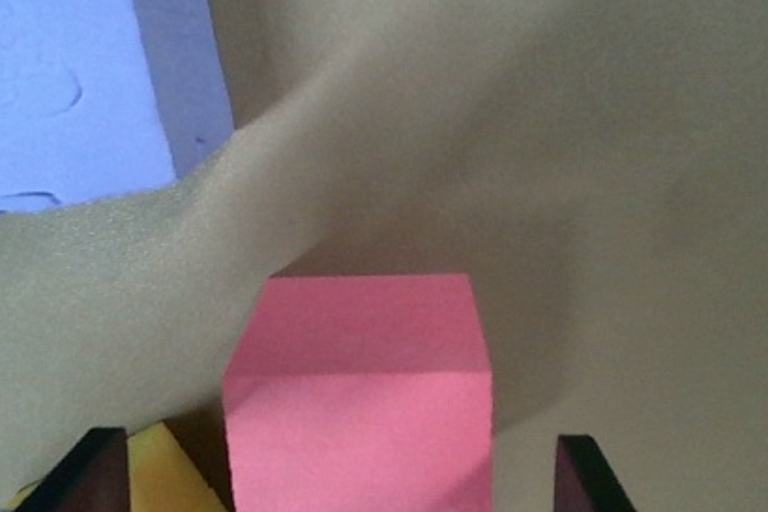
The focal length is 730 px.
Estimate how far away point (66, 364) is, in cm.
22.4
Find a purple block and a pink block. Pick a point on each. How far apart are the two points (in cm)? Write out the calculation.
Purple block: at (27, 30), depth: about 14.0 cm
Pink block: at (358, 376), depth: about 16.0 cm
Difference in the image plane: about 9.5 cm
Depth difference = 16.0 - 14.0 = 2.0 cm
Distance = sqrt(difference in the image plane^2 + depth difference^2) = sqrt(9.5^2 + 2.0^2) = 9.7 cm
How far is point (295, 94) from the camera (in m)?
0.201
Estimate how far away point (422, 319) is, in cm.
18.6
